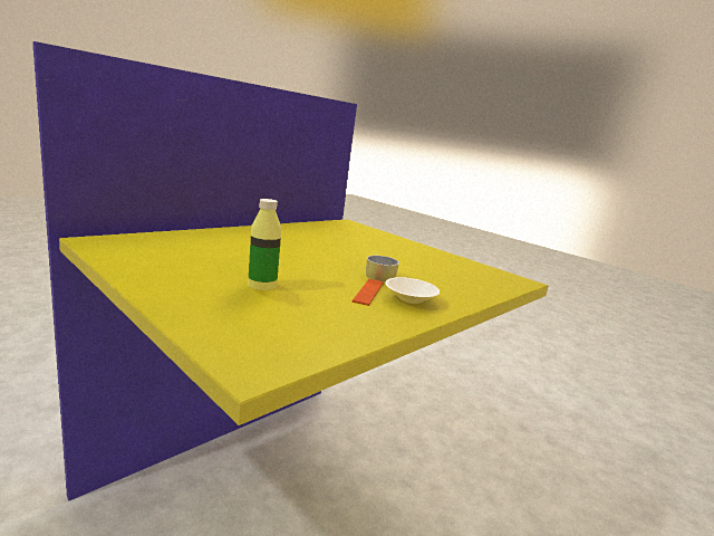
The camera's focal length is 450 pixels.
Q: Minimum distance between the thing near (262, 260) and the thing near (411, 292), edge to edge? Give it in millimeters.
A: 202 mm
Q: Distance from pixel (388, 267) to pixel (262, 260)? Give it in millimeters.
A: 271 mm
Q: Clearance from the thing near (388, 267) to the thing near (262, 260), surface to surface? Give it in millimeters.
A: 204 mm
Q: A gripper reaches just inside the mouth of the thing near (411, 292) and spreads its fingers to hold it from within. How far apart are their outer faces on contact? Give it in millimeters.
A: 95 mm
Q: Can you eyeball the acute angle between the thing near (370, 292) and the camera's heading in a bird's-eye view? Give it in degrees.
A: 12 degrees
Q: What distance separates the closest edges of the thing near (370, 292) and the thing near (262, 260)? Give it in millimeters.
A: 144 mm
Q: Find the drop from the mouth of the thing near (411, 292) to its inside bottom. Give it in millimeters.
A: 23 mm
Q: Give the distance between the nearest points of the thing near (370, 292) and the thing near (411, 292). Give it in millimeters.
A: 25 mm
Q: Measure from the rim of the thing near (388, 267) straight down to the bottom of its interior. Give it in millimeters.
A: 30 mm
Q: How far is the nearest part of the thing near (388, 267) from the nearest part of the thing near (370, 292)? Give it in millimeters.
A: 8 mm
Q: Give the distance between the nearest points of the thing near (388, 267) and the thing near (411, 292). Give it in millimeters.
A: 41 mm
